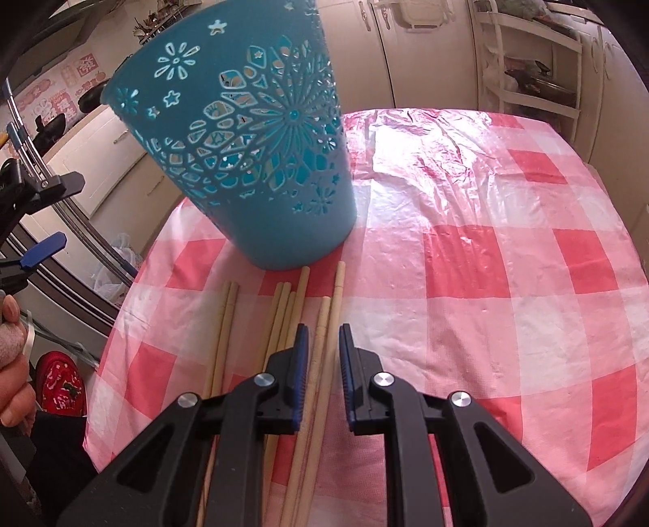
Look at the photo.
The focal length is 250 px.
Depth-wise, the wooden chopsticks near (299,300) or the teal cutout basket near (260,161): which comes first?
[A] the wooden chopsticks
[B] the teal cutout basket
[B]

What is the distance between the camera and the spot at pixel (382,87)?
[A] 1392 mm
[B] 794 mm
[B]

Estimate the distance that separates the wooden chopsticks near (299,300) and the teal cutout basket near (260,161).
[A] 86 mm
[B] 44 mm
[A]

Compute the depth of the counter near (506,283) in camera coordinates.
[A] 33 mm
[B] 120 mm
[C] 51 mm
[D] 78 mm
[B]

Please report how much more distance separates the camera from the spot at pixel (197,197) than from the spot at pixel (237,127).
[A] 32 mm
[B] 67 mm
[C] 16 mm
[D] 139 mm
[A]

